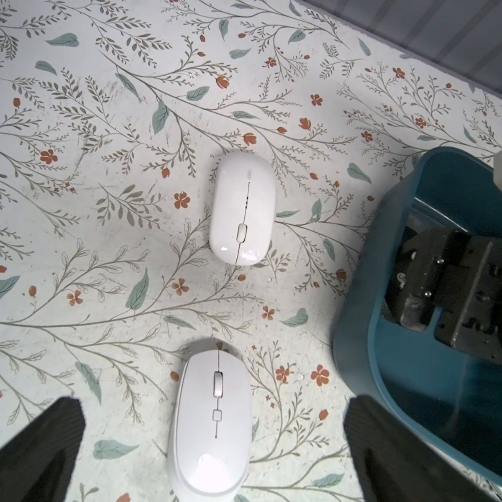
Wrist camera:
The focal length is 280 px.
in-hand camera vertical offset from the tool axis to the white mouse @ (212, 426) = Down by 11.2 centimeters.
the white mouse @ (212, 426) forward offset from the gripper tips along the gripper's pointing direction = 6.7 centimeters.
